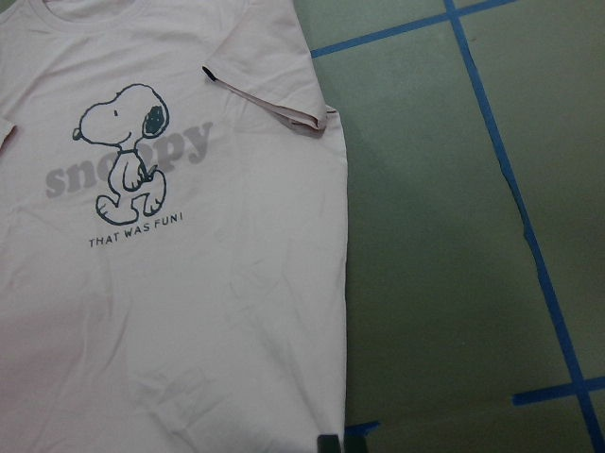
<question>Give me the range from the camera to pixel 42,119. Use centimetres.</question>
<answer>53.2 centimetres.</answer>
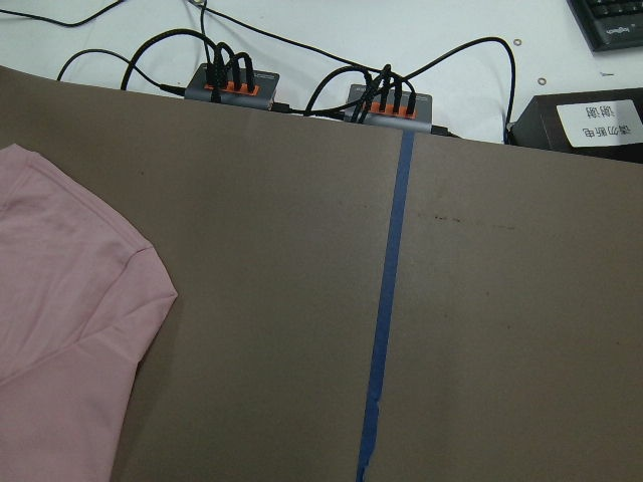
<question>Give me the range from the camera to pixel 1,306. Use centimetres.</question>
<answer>34.7 centimetres.</answer>
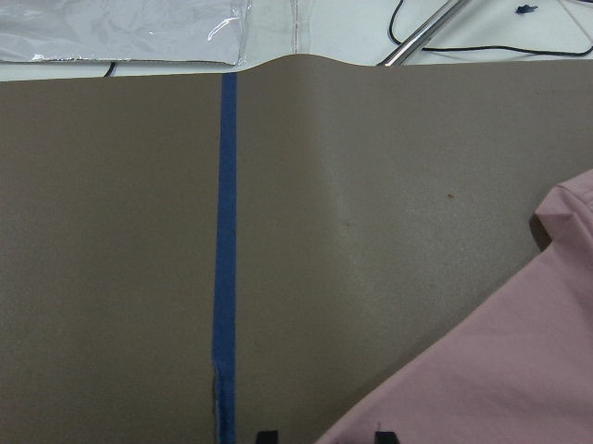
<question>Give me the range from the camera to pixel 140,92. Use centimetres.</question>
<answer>28.2 centimetres.</answer>
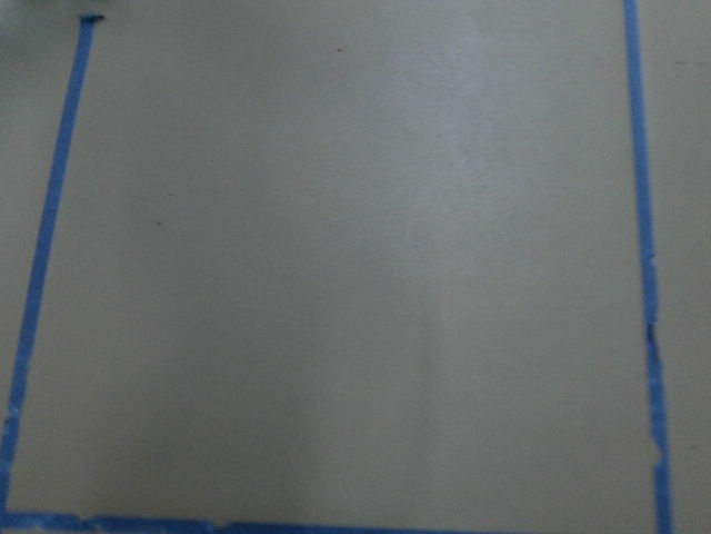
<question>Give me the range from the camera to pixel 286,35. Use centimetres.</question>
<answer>37.8 centimetres.</answer>
